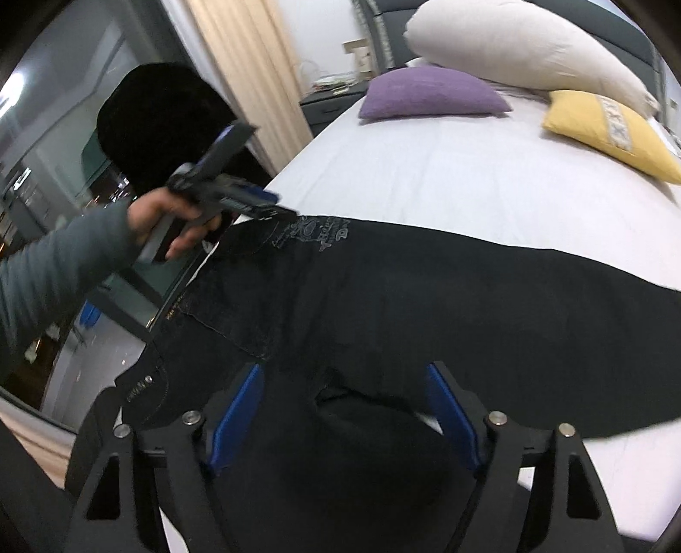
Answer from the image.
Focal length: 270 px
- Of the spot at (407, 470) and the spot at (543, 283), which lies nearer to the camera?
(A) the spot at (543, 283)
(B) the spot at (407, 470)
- B
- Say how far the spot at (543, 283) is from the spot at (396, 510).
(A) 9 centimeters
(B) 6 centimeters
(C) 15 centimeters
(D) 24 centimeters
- D
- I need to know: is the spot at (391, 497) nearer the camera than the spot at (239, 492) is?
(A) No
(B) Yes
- B
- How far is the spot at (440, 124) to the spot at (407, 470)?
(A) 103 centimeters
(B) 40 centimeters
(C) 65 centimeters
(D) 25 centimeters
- C
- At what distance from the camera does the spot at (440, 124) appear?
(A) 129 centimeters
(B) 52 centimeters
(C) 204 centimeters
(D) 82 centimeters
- B
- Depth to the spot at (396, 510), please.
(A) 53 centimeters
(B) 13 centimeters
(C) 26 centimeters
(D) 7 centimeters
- B
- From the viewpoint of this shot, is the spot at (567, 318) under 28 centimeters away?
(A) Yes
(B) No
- A
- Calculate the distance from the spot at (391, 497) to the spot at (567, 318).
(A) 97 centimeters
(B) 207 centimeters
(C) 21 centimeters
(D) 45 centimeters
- C
